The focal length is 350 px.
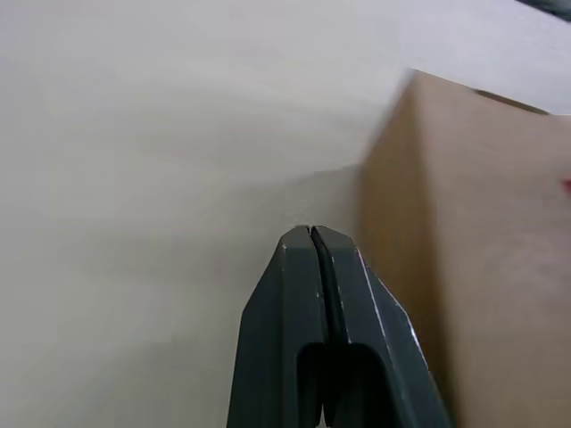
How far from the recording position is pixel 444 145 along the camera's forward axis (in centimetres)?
12.6

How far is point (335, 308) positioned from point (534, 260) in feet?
0.242

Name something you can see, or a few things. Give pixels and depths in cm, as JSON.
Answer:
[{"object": "box", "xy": [472, 223], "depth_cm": 10.4}]

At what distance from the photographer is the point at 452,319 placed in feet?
0.274

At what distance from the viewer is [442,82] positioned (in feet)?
0.489

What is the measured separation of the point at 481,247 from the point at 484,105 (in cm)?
7.6

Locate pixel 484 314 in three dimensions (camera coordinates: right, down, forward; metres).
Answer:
(0.049, 0.024, 0.085)

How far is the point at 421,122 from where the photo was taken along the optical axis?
0.134 metres

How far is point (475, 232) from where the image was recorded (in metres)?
0.102

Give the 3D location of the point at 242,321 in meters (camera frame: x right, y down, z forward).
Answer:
(-0.008, 0.019, 0.063)

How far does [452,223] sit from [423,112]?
5.4 cm

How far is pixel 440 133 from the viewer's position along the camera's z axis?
13.0 centimetres

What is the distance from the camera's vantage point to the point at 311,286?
2.52 inches

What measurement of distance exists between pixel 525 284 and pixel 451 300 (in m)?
0.024

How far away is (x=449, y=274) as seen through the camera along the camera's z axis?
0.091 m
